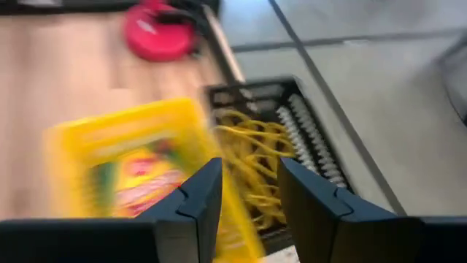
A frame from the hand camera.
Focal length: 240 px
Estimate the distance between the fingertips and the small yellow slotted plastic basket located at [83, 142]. Approx. 5.9 inches
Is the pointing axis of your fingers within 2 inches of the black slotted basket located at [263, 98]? Yep
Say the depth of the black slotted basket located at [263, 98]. Approx. 10.3 inches
